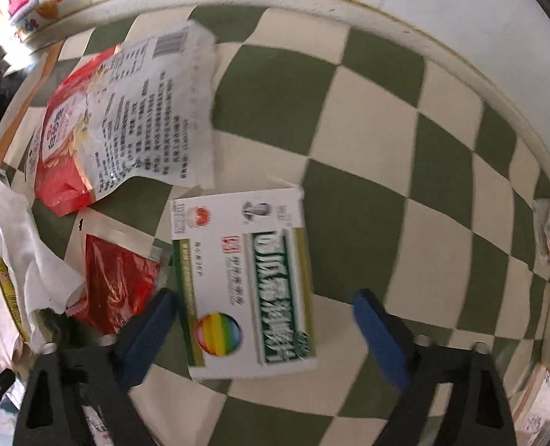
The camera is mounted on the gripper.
(1) Depth check: which is nearer the camera, the white-and-green medicine box near (247, 283) or the spot at (223, 112)?
Solution: white-and-green medicine box near (247, 283)
(2) Say how far the white-and-green medicine box near (247, 283) is from the red-and-white bag near (125, 119). In centimeters, please.
Solution: 12.1
(3) Estimate depth: the red sachet near (120, 279). In centimeters, please.
Solution: 11.8
(4) The red-and-white bag near (125, 119) — depth, in centimeters?
Solution: 11.1
(5) Depth to the spot at (308, 292), please. In centimeters, please.
Solution: 10.8
(6) What's the depth of the spot at (76, 240) in this frame, in centimeters?
Solution: 12.0
(7) Estimate the distance from the camera to the spot at (373, 100). In centimeters, please.
Solution: 14.7
